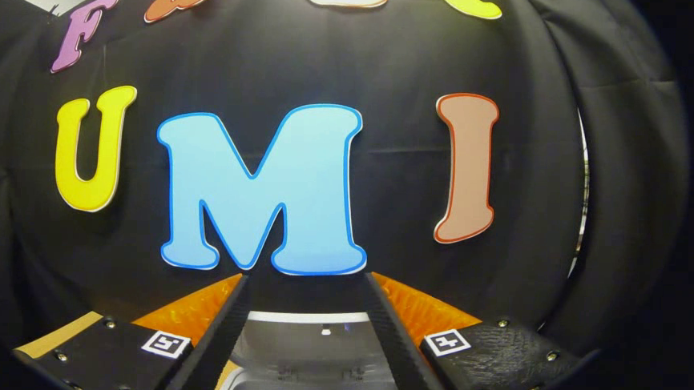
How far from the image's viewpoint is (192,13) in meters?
0.32

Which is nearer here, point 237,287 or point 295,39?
point 237,287

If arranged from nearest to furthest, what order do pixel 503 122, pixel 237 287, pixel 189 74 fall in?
pixel 237 287 < pixel 189 74 < pixel 503 122

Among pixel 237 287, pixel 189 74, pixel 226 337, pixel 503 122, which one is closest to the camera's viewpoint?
pixel 226 337

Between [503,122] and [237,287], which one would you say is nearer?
[237,287]

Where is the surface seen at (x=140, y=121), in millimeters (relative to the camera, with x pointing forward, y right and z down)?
(330, -370, -145)

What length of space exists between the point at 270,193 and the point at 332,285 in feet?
0.66

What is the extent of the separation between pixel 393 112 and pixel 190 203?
1.184 ft

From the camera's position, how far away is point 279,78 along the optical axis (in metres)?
0.35

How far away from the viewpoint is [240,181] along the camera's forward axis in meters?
0.35

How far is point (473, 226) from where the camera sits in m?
0.44

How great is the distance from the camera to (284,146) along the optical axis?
349 mm

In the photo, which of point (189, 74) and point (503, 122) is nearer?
point (189, 74)

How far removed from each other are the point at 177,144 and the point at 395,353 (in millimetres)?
419

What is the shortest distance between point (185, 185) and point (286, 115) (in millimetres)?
204

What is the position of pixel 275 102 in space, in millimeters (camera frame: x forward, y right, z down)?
(353, -107, -159)

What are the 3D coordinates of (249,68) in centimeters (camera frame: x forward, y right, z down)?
(34.5, -15.4, -23.4)

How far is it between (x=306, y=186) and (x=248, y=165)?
9.2 centimetres

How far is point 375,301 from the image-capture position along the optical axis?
0.13 metres

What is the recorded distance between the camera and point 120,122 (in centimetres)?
32.0

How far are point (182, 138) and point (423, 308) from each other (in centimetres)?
40.9

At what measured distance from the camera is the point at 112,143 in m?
0.32

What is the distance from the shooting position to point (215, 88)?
1.120 feet
